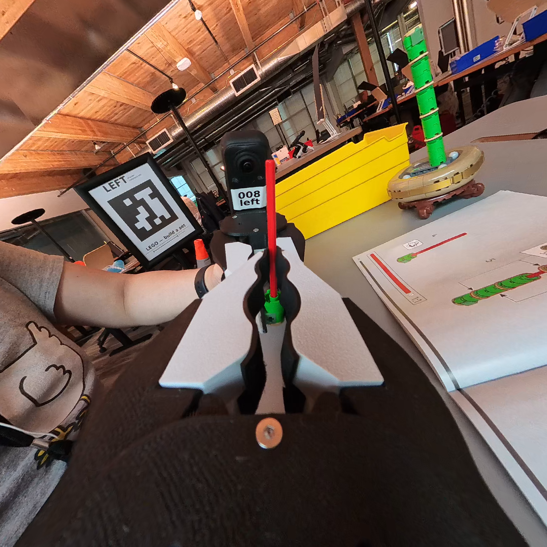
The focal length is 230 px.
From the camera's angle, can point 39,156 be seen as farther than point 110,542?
Yes

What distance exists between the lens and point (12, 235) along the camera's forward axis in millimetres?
4586

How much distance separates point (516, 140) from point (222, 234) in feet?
1.550

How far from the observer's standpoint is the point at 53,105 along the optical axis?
9.306 feet

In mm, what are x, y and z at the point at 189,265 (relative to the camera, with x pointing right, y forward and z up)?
(-330, 896, 32)

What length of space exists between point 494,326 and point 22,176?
7.434 m

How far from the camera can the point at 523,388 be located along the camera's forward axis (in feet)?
0.371

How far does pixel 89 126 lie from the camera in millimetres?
4679

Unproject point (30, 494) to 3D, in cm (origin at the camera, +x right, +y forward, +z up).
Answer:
(-21.9, 20.7, -19.9)

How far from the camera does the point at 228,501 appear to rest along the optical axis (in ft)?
0.135

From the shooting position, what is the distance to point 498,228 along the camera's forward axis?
213mm

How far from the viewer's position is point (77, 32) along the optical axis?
2.362m

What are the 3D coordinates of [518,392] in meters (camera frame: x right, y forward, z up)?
(0.120, 0.112, -0.058)

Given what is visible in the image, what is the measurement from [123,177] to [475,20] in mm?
7870

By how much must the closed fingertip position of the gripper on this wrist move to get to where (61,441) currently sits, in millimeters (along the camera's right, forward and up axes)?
(-213, 79, -184)

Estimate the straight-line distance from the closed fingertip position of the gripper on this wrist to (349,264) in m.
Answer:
0.172

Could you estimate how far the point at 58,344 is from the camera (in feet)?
0.985

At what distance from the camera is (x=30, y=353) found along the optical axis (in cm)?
26.6

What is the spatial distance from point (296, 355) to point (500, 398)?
11.9cm

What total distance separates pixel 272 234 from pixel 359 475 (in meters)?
0.111

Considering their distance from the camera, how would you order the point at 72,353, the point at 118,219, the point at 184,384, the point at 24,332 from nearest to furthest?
the point at 184,384 < the point at 24,332 < the point at 72,353 < the point at 118,219

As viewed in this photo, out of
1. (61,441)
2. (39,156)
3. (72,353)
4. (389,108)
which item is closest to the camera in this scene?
(61,441)

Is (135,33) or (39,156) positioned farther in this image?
(39,156)

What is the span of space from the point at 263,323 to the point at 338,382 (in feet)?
0.312

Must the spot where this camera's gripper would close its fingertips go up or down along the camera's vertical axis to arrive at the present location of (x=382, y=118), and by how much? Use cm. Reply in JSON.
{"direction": "up", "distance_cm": 252.3}

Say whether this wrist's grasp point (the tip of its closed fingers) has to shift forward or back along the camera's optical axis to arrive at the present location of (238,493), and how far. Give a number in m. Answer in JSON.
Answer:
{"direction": "back", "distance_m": 0.111}

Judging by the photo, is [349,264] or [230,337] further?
[349,264]
